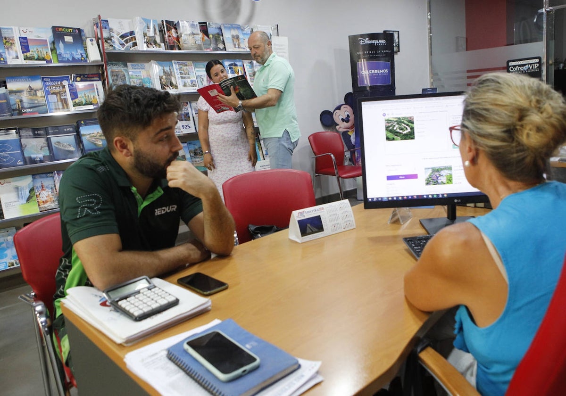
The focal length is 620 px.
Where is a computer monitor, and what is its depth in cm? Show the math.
Location: (413, 154)
Endpoints: (388, 96), (444, 226)
Apparent size = sqrt((444 - 388)^2 + (226 - 96)^2) = 142 px
Real size: about 40.2 cm
Distance = focal length * real size / apparent size = 620 * 40.2 / 142 = 175.5 cm
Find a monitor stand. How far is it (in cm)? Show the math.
Location: (443, 220)
Endpoints: (422, 226), (472, 216)
Apparent size = sqrt((472 - 422)^2 + (226 - 216)^2) = 51 px
Real size: about 15.2 cm
Distance = focal length * real size / apparent size = 620 * 15.2 / 51 = 184.8 cm
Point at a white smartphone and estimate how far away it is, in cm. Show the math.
Location: (221, 355)
Endpoints: (187, 341), (254, 368)
Apparent size = sqrt((254 - 187)^2 + (368 - 341)^2) = 72 px
Real size: about 14.1 cm
Distance = focal length * real size / apparent size = 620 * 14.1 / 72 = 121.4 cm
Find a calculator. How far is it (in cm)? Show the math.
Location: (139, 298)
Endpoints: (104, 294), (178, 301)
Apparent size = sqrt((178 - 104)^2 + (301 - 294)^2) = 74 px
Real size: about 17.1 cm
Distance = focal length * real size / apparent size = 620 * 17.1 / 74 = 143.3 cm
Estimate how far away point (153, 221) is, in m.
1.780
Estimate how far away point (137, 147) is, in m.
1.702
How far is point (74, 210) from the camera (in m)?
1.582
